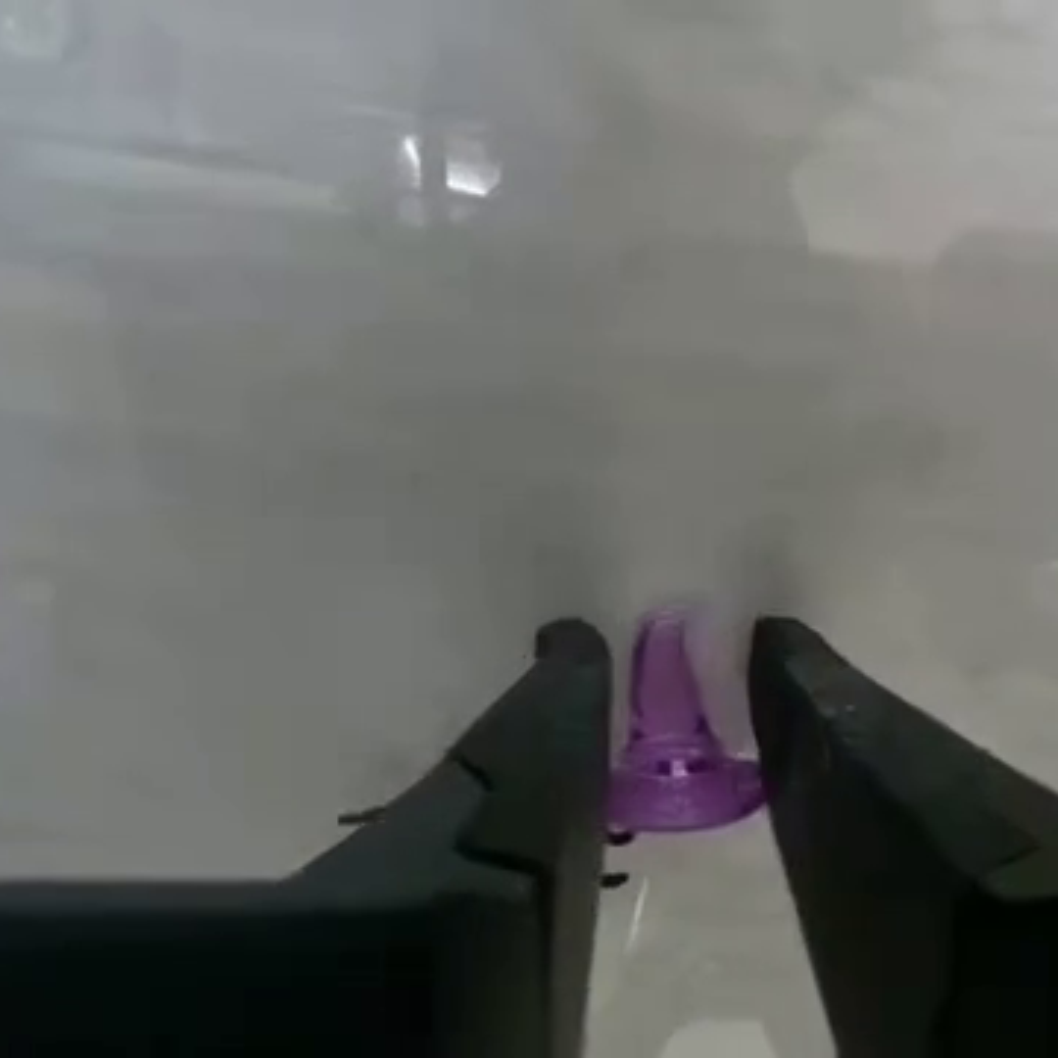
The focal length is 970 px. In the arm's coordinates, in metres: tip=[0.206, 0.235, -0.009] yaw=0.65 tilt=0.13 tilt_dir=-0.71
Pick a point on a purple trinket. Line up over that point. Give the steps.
Purple trinket: at (668, 753)
Spot straight below the gripper: (700, 677)
Offset right in the image: about -0.004 m
Offset up in the image: about -0.008 m
Image right, in the arm's axes = (cos(yaw), sin(yaw)) = (cos(0.65), sin(0.65)) = (0.796, 0.605)
Image up, in the arm's axes = (-sin(yaw), cos(yaw)) = (-0.605, 0.796)
Move = offset right * image right + offset up * image up = -0.004 * (0.796, 0.605) + (-0.008) * (-0.605, 0.796) = (0.002, -0.009) m
Target = tip + move = (0.206, 0.235) + (0.002, -0.009) = (0.208, 0.226) m
Length of the move = sqrt(0.002^2 + (-0.009)^2) = 0.009 m
Already lined up (within 0.02 m)? 0.009 < 0.02, so yes
